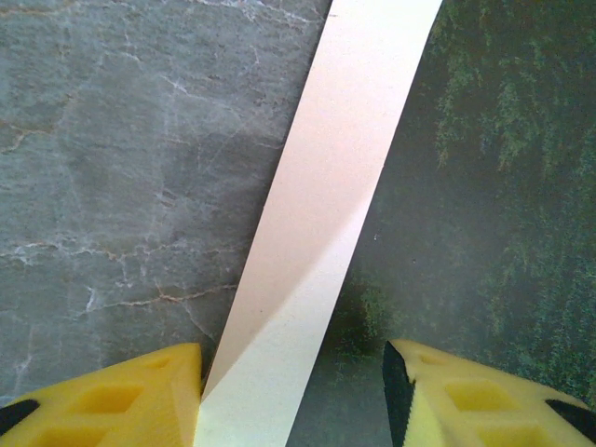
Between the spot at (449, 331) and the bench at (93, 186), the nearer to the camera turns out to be the bench at (93, 186).
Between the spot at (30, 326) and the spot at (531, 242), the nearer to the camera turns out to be the spot at (30, 326).
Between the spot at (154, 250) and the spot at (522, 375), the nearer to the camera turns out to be the spot at (154, 250).
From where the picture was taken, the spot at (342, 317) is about 9.8 centimeters away.
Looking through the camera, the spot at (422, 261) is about 10.0 centimeters away.
